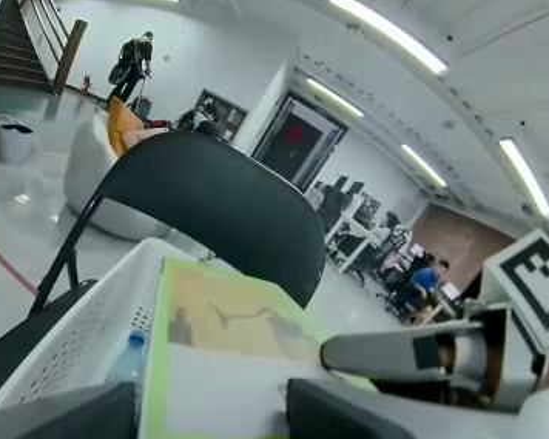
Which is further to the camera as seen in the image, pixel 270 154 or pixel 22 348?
pixel 270 154

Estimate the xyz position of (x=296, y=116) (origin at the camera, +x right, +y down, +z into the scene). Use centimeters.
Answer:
(63.3, -264.5, 605.7)

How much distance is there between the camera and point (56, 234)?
855 mm

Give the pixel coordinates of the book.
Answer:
[219,381]

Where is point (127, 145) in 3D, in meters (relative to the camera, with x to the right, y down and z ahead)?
(-0.834, -0.478, 1.196)

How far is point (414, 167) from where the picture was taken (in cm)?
563.0

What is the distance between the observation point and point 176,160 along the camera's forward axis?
39.1 cm

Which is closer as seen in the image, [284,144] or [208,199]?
[208,199]

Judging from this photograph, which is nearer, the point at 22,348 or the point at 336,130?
the point at 22,348

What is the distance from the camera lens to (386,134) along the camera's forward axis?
5140 millimetres

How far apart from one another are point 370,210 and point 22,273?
3.620 meters

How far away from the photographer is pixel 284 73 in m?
4.276

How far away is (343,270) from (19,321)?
3.665 metres

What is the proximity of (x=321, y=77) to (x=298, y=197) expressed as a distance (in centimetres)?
495.2

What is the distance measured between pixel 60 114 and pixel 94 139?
240.3cm

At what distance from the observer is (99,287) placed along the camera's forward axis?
0.590 ft

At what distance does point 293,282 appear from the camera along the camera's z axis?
15.85 inches

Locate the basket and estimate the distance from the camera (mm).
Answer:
[71,338], 141 mm

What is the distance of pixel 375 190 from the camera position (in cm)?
591.1
